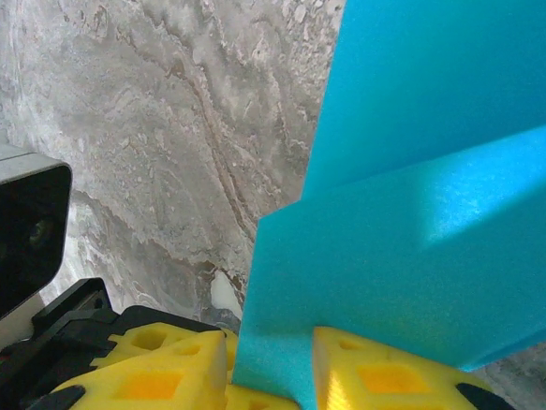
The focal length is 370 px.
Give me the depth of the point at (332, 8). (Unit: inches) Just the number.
3.4
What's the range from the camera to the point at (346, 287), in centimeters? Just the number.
8.0
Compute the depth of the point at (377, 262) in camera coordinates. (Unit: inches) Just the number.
2.9
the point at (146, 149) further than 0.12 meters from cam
yes
